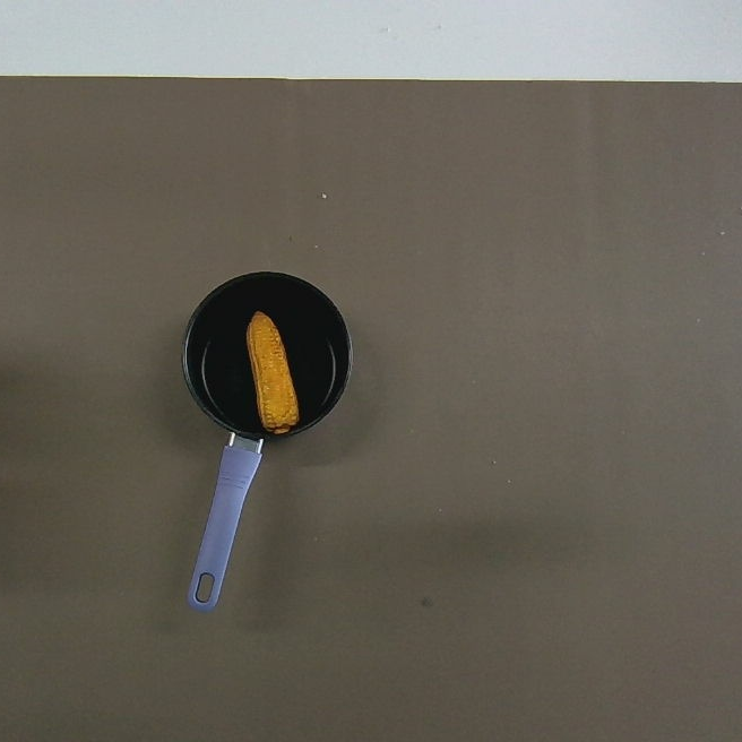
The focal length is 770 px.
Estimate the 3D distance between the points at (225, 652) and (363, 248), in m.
0.471
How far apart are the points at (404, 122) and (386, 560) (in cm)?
49.6
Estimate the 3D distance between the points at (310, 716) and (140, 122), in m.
0.684
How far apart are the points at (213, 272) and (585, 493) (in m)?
0.478
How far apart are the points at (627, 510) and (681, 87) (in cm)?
48.9
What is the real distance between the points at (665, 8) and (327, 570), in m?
0.769
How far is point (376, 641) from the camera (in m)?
0.835
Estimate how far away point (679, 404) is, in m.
0.851
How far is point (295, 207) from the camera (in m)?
0.883
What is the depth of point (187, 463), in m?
0.850
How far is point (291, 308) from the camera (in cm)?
86.3
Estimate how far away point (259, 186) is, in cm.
88.4
